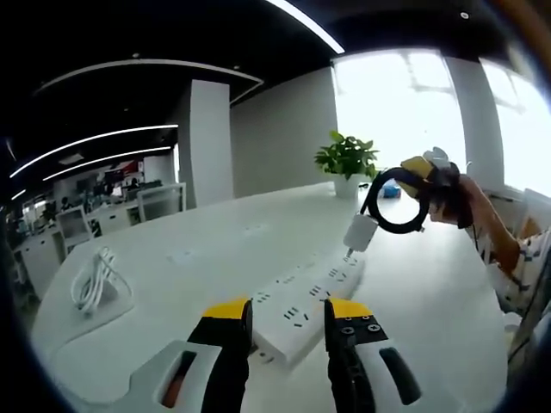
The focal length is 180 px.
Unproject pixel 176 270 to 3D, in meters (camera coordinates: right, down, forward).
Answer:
(-0.204, 0.108, 0.291)

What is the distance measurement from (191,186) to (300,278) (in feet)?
8.855

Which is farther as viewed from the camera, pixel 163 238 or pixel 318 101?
pixel 318 101

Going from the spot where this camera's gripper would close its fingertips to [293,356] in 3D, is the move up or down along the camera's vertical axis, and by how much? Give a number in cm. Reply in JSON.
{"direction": "down", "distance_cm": 7.1}

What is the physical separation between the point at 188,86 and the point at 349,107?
2452 mm

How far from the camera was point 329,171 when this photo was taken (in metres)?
0.962

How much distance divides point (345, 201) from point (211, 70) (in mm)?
2817

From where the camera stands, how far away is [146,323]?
0.495ft

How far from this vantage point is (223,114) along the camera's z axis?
2538 mm

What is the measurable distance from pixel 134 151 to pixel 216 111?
356.6 centimetres

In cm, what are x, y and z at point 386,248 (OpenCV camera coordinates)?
(21.4, 7.1, 32.9)

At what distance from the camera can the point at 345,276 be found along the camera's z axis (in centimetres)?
21.1

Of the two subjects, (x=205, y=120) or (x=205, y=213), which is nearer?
(x=205, y=213)

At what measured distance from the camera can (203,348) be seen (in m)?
0.053

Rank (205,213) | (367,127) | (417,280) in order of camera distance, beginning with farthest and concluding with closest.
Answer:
(367,127)
(205,213)
(417,280)

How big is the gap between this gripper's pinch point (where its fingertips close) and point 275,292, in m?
0.069

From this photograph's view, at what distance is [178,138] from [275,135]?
1.690 meters

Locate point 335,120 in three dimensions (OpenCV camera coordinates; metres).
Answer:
(0.713, -1.281, 2.157)

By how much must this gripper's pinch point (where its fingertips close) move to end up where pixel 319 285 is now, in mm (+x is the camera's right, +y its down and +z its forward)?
(45, 31, 70)

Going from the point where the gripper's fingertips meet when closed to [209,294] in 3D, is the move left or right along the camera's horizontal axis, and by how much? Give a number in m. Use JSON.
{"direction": "left", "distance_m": 0.104}

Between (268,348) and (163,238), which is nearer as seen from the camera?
(268,348)

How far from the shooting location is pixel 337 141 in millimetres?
902

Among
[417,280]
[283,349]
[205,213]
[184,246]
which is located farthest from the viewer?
[205,213]

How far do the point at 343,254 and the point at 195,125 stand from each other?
2.781m

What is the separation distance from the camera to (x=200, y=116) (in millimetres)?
2253

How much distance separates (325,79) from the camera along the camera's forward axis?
80.79 inches

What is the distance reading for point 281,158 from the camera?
290.9 cm
